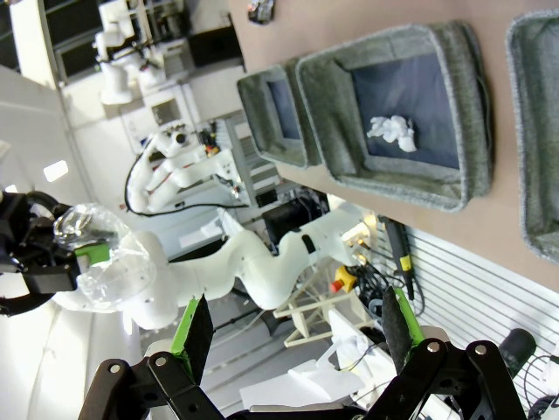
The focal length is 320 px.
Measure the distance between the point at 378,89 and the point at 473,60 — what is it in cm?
19.6

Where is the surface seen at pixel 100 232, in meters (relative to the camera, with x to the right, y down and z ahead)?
(-0.182, 0.014, 0.293)

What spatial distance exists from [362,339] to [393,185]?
73.8 cm

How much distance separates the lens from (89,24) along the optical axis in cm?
457.2

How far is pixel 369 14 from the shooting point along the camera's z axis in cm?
40.0

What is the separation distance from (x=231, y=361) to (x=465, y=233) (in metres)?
3.82

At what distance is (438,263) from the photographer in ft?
2.32

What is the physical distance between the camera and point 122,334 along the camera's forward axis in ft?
12.43

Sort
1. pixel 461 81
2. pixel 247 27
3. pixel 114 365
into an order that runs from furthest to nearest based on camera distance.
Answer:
1. pixel 247 27
2. pixel 461 81
3. pixel 114 365

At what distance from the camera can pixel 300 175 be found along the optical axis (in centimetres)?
87.8

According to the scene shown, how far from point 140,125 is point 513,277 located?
6312 mm

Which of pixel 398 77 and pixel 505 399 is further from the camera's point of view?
pixel 398 77

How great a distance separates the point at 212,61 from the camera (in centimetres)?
206.8

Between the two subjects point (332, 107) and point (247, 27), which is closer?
point (332, 107)

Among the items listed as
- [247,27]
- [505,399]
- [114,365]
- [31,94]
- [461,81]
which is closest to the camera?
[505,399]

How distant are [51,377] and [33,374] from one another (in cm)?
22.4

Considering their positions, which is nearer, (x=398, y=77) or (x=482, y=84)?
(x=482, y=84)

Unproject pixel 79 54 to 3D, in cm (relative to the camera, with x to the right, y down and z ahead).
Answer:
(-398.7, -326.5, 492.7)

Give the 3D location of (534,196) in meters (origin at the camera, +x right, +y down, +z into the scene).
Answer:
(0.244, -0.021, 0.237)

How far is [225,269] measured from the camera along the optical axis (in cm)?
81.4

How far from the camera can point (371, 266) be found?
90.2 centimetres

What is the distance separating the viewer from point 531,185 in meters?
0.23

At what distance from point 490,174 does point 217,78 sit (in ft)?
15.10
